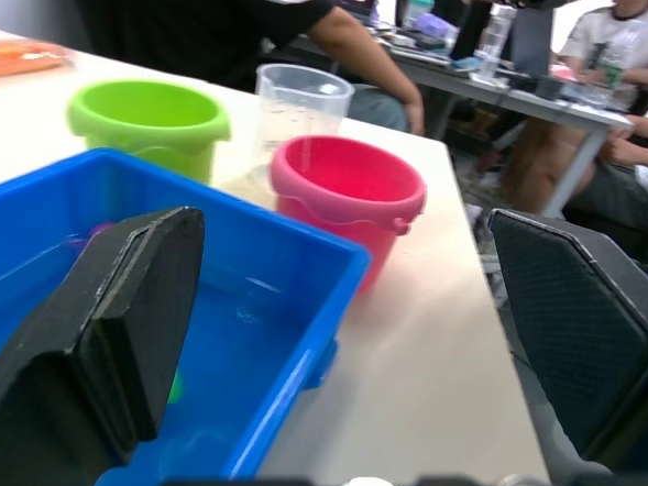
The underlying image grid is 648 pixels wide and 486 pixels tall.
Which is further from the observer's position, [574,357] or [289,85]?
[289,85]

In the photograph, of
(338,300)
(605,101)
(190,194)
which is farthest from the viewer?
(605,101)

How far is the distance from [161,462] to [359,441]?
95 millimetres

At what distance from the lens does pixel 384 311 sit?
31.7 cm

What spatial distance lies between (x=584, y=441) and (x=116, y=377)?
0.238 ft

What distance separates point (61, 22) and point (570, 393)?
107.2 centimetres

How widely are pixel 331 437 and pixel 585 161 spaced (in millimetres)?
1382

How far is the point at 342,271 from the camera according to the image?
0.800 feet

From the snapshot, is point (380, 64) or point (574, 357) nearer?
point (574, 357)

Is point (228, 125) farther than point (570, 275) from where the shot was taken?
Yes

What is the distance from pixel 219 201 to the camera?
258mm

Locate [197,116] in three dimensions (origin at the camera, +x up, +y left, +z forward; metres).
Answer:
(0.106, 0.106, 0.364)

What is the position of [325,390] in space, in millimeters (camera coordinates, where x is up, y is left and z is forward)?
(-83, -1, 243)

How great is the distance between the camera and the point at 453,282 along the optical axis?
36.5cm

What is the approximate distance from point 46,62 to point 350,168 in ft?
1.72

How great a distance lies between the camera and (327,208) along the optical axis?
26.5 centimetres

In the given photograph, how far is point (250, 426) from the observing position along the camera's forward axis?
0.480 feet

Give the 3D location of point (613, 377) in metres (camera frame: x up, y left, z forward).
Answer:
(-0.019, -0.042, 0.062)

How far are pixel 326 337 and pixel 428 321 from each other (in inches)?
5.85

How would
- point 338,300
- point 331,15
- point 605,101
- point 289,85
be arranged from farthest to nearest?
point 605,101
point 331,15
point 289,85
point 338,300

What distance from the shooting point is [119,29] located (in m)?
0.89

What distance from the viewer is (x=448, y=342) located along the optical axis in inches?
11.75

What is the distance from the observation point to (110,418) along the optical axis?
6.2cm
